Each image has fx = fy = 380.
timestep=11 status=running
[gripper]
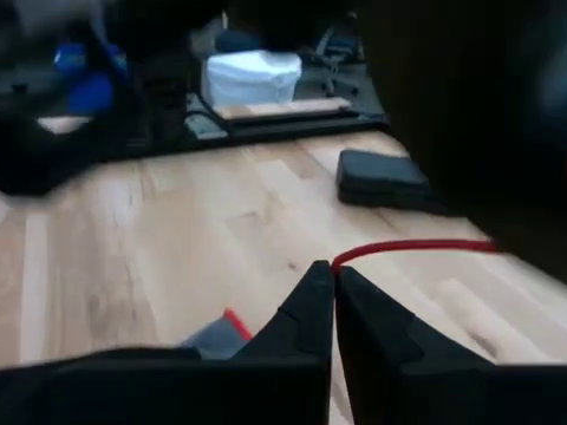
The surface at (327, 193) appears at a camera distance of 0.481 m.
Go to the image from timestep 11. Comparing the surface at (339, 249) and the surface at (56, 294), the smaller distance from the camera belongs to the surface at (56, 294).
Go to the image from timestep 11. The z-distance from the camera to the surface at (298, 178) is 0.508 m.
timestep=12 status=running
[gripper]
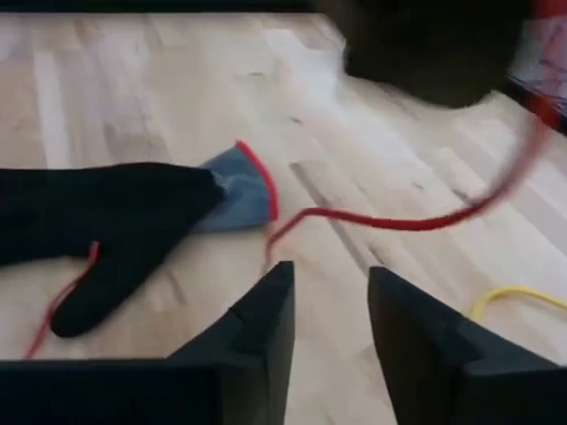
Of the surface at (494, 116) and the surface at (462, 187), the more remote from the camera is the surface at (494, 116).
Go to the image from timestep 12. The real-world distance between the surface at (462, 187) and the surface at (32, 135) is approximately 0.369 m.
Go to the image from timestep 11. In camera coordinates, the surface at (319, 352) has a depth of 0.060 m.
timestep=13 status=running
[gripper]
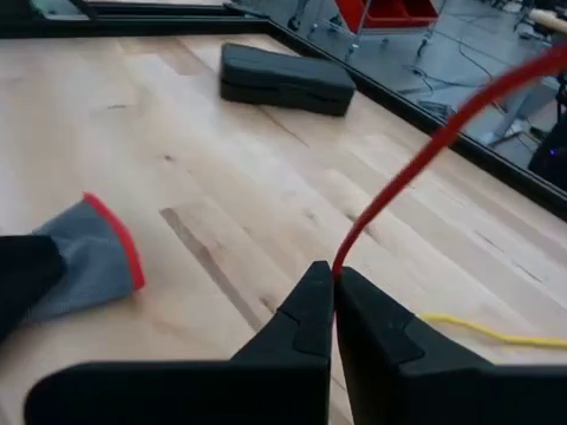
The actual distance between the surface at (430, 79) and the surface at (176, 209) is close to 3.423 m.
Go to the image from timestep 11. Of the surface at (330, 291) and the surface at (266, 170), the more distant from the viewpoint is the surface at (266, 170).
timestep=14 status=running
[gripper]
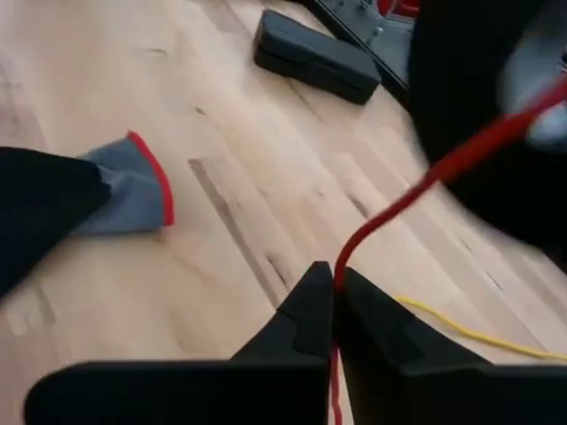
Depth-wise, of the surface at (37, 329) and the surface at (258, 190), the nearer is the surface at (37, 329).
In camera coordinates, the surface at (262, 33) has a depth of 0.435 m.
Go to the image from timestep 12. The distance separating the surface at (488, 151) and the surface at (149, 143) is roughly 0.338 m.
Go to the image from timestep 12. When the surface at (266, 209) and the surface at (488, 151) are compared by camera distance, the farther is the surface at (488, 151).
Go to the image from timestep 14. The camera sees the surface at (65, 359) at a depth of 0.190 m.
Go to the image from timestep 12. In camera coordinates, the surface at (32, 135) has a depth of 0.310 m.
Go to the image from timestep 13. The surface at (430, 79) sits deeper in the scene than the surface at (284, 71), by 2.786 m.
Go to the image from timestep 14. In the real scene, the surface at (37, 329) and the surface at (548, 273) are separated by 0.474 m, point to point.
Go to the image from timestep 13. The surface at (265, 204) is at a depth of 0.315 m.
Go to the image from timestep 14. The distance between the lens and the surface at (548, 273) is 0.412 m.
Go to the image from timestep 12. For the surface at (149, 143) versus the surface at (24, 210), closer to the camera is the surface at (24, 210).
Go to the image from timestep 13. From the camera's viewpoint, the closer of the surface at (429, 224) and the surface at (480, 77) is the surface at (429, 224).
